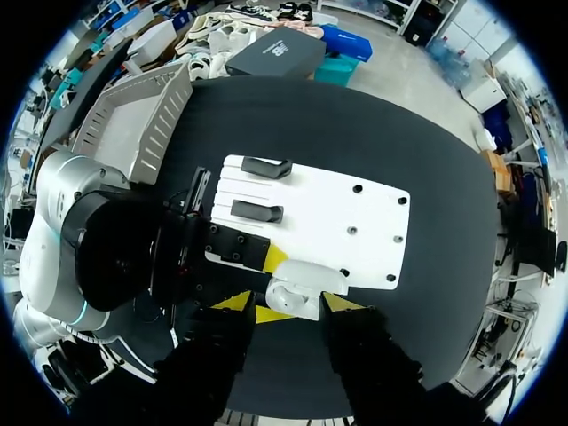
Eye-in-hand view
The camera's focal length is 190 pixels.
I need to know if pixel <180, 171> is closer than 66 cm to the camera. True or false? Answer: True.
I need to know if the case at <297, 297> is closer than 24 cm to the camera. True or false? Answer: True.
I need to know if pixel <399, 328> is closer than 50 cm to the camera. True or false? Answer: True.
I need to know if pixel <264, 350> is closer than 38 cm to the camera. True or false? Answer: True.
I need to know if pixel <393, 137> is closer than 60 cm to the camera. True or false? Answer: True.
